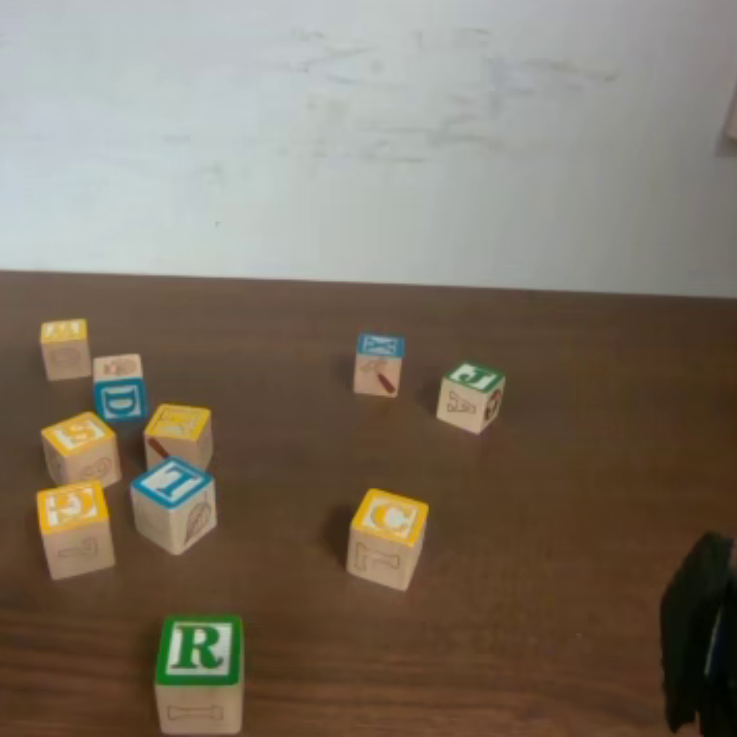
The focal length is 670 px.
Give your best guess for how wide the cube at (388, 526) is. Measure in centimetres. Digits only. 3.1
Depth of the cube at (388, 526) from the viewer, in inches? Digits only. 12.0
